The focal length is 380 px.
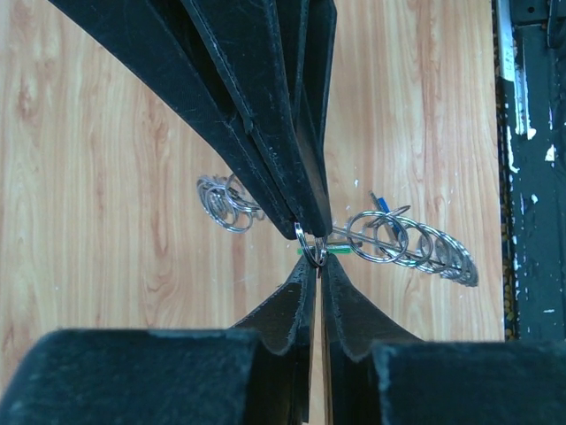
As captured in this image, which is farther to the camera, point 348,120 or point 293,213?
point 348,120

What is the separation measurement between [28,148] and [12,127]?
0.04m

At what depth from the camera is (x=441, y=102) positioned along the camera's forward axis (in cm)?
36.7

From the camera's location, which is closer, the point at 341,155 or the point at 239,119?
the point at 239,119

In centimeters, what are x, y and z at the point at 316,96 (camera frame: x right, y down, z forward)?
(1.1, -3.9, 12.8)

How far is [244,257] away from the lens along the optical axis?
41.9 cm

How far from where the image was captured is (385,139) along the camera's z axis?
38.1 cm

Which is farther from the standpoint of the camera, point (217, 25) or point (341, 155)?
point (341, 155)

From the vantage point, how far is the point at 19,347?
49.9cm

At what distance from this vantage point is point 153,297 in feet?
1.47

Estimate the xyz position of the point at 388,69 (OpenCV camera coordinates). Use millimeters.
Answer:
(109, -147, 384)

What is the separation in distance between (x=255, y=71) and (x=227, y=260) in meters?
0.35

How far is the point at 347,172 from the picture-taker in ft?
1.28

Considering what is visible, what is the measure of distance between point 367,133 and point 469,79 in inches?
4.42

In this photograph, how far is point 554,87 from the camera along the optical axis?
1.100 ft

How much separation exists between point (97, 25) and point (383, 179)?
0.33 m

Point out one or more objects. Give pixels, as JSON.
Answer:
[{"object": "keyring", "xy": [418, 247]}]

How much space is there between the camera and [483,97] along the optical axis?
0.35 metres
